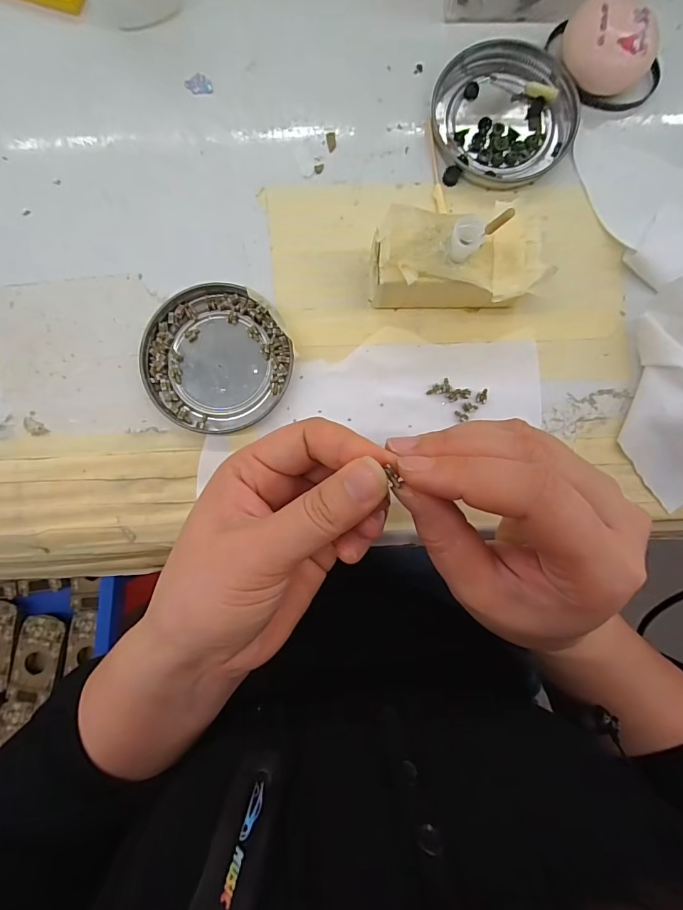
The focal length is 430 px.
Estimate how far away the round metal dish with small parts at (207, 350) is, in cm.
23.3
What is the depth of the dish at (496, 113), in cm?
23.9
